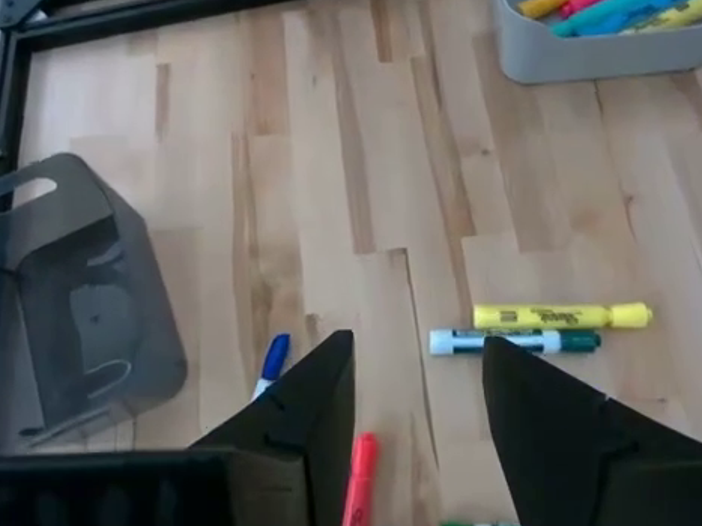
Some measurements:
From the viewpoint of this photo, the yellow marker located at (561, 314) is 34.0 centimeters away.
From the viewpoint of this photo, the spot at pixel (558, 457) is 6.9 centimeters away.
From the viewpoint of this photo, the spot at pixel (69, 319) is 42.4 centimeters away.
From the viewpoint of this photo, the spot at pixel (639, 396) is 32.8 centimeters away.
